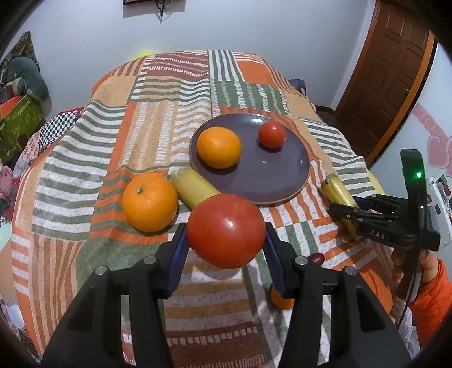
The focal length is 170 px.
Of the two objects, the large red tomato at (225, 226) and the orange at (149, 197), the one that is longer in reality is the orange.
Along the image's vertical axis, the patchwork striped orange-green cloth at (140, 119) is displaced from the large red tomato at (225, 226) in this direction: up.
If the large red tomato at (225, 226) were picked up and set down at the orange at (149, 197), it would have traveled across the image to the left.
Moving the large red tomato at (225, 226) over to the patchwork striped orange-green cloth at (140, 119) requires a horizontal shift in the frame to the left.
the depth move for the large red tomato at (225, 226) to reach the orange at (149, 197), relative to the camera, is farther
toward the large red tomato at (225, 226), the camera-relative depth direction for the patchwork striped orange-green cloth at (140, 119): closer
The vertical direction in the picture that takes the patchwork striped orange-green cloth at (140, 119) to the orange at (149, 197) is down.
